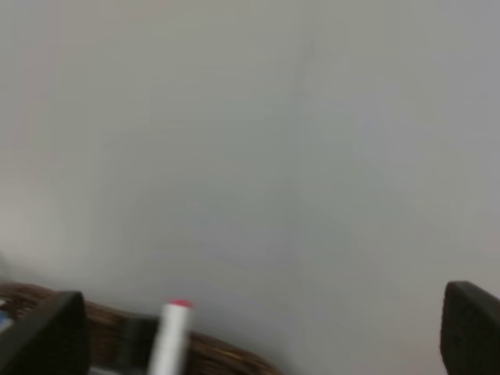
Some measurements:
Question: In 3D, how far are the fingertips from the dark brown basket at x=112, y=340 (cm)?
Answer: ~33 cm

